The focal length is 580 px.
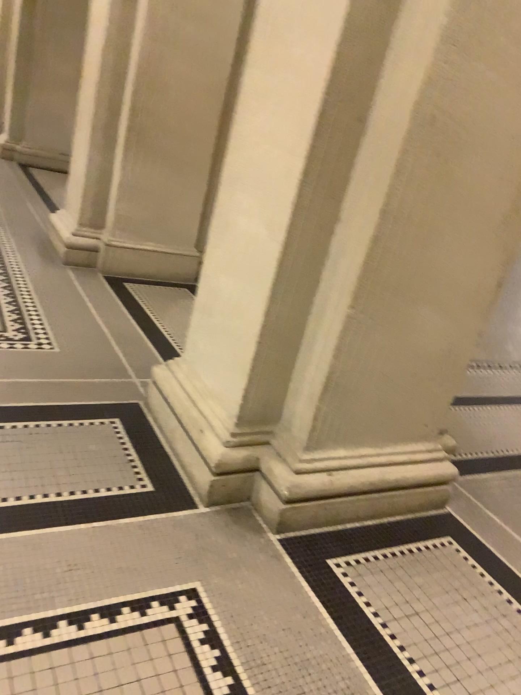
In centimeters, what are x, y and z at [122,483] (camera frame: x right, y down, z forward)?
(-47, 49, 198)

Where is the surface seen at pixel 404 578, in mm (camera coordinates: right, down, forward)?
(473, 779, 1890)

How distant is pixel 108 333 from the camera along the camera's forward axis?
313cm

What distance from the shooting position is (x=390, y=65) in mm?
1635

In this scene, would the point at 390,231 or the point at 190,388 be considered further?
the point at 190,388

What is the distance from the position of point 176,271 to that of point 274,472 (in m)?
2.62

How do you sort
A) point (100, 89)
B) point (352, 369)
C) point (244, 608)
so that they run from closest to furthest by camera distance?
point (244, 608) < point (352, 369) < point (100, 89)

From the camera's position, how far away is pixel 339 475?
2.03 metres

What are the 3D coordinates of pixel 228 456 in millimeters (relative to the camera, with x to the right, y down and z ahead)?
(-108, 395, 1968)

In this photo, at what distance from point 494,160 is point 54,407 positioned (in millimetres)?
1845

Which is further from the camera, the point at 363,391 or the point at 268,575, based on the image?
the point at 363,391

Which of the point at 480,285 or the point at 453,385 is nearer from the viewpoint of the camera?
the point at 480,285

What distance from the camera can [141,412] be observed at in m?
2.44

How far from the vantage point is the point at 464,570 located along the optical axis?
2.00 metres

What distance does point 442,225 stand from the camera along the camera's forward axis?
72.4 inches

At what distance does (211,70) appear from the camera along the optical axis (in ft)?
12.6

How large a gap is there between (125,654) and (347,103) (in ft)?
5.22

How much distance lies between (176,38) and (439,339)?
110 inches

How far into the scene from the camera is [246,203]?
1980mm

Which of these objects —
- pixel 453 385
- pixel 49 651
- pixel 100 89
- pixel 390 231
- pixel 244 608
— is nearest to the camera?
pixel 49 651

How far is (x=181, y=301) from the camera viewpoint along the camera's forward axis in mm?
3947

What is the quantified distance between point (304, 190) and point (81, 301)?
2.13 metres

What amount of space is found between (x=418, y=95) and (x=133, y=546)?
5.02ft
